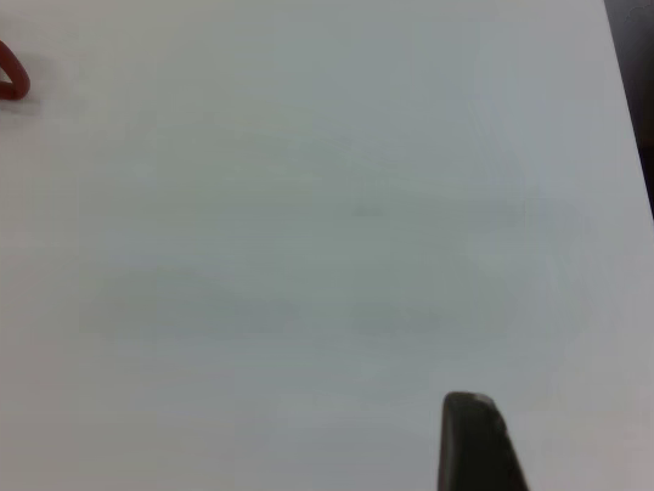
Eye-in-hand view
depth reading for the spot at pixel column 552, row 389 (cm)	49.2
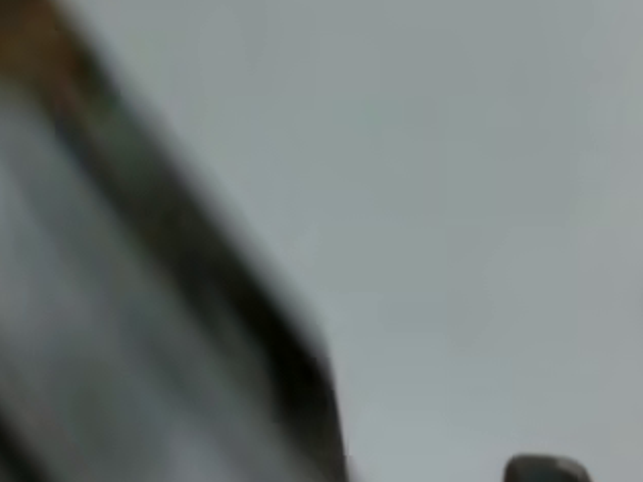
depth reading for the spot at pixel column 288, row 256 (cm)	39.9
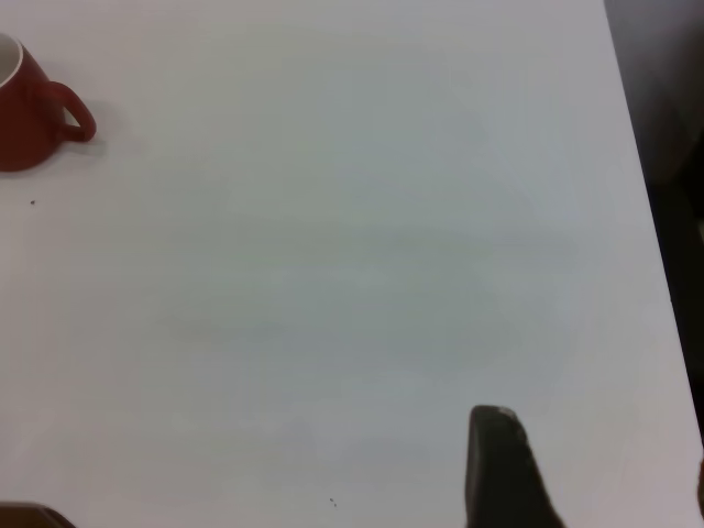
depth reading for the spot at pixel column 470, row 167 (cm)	59.2
